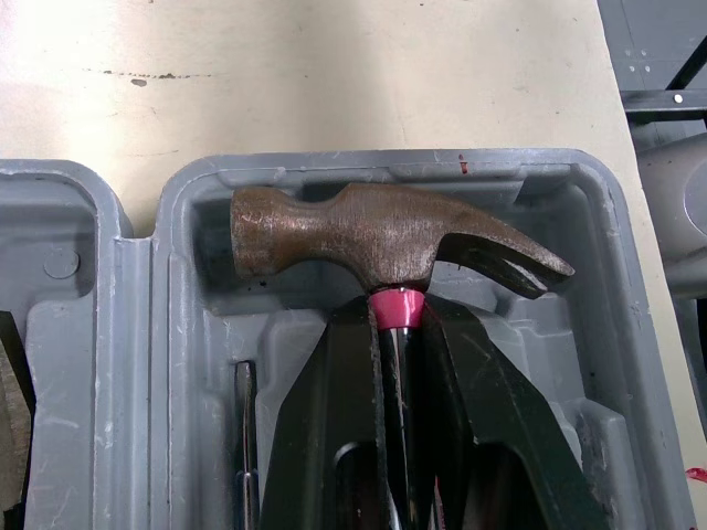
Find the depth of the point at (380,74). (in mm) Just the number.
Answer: 147
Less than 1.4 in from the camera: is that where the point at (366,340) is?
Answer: Nope.
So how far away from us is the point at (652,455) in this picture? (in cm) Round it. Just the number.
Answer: 10
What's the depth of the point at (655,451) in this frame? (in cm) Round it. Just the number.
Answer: 10
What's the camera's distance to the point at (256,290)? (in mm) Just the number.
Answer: 112
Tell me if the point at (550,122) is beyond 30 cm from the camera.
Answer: Nope.
